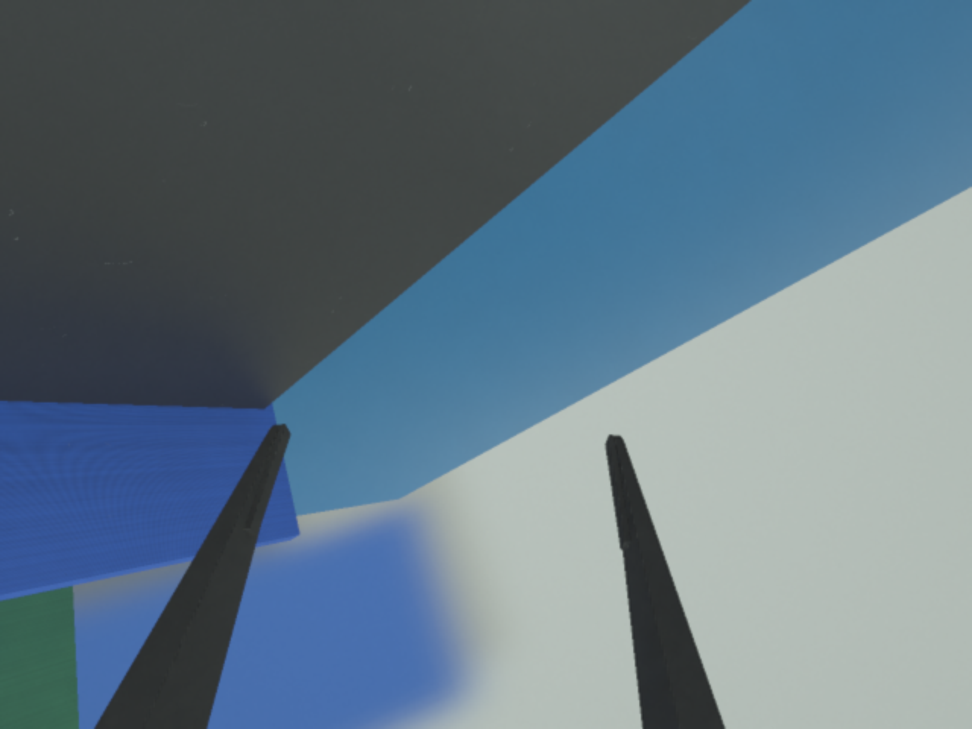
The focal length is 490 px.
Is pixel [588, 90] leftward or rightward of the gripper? right
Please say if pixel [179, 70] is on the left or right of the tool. left
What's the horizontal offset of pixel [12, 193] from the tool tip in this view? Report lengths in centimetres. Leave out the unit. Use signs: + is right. -24.8
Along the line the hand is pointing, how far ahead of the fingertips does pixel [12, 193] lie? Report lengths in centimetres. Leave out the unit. 16.5
